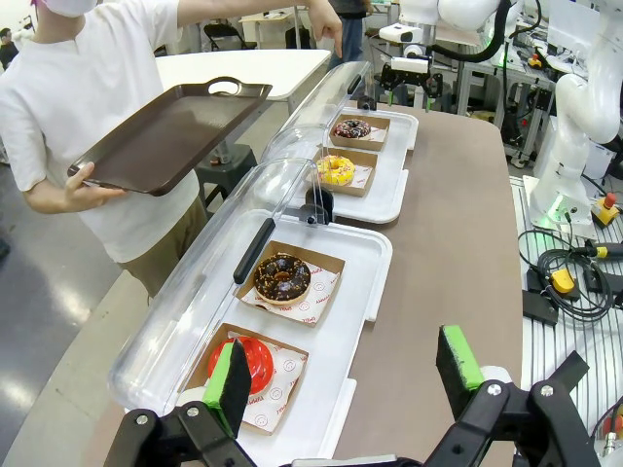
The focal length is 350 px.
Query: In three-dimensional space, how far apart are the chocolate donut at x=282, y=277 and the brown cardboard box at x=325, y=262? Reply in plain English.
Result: The distance from the chocolate donut at x=282, y=277 to the brown cardboard box at x=325, y=262 is 80 mm.
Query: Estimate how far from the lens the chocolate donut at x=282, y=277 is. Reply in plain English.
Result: The distance between the camera and the chocolate donut at x=282, y=277 comes out to 562 mm.
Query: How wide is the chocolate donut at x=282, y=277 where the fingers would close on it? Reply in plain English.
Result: Side to side, the width of the chocolate donut at x=282, y=277 is about 89 mm.
